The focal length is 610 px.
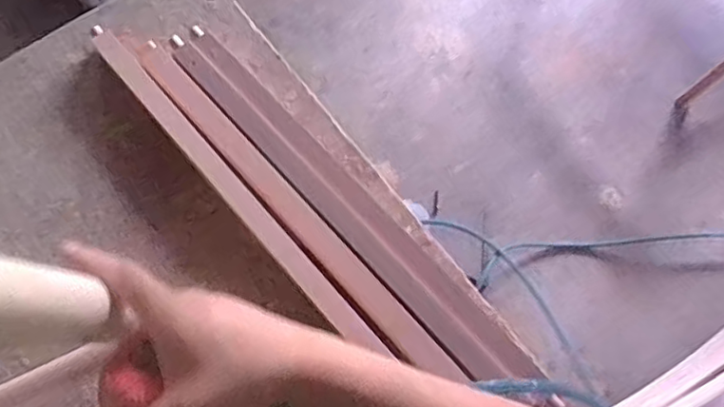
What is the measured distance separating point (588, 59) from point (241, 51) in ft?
3.828

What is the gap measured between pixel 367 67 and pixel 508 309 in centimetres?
71.9

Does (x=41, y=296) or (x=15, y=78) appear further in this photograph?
(x=15, y=78)

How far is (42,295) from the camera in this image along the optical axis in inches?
11.86

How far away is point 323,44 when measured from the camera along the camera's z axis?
5.779 ft

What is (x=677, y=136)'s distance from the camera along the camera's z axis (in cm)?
160.1

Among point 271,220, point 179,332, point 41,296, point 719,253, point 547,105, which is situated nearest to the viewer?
point 41,296

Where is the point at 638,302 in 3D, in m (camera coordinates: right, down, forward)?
(0.680, 0.244, 1.497)

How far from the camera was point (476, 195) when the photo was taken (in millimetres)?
1565

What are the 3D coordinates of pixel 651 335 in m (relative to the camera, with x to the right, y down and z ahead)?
(0.712, 0.324, 1.500)

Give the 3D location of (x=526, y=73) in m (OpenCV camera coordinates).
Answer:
(0.449, -0.353, 1.660)

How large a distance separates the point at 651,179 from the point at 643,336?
0.426 meters

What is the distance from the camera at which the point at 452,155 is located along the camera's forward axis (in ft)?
5.220

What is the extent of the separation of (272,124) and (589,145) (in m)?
1.116

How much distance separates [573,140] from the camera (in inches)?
64.10

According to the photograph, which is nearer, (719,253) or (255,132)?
(255,132)

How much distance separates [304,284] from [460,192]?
0.915 m

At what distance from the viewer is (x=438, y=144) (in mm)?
1607

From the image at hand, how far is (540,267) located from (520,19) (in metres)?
0.704

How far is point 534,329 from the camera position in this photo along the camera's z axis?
4.565 ft

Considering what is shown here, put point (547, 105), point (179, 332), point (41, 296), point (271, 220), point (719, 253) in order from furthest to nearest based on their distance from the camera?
1. point (547, 105)
2. point (719, 253)
3. point (271, 220)
4. point (179, 332)
5. point (41, 296)

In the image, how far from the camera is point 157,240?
2.517 ft
